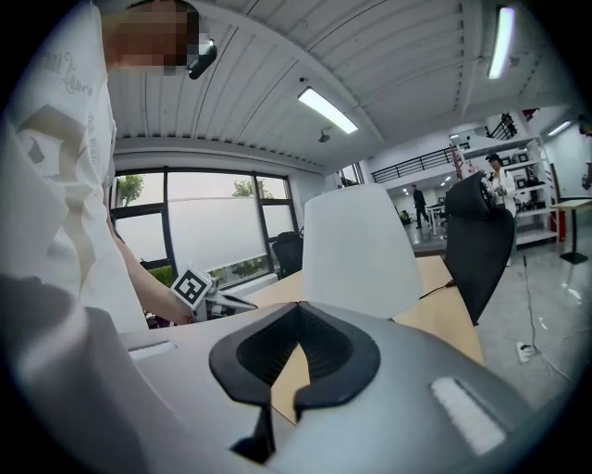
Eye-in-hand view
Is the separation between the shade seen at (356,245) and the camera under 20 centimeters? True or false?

true

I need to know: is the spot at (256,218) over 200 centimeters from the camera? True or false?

true

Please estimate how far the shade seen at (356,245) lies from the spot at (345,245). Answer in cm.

1.4 centimeters

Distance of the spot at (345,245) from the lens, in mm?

170 millimeters

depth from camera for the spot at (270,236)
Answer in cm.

284.5 centimeters

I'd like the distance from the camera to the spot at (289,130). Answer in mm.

2103 millimeters

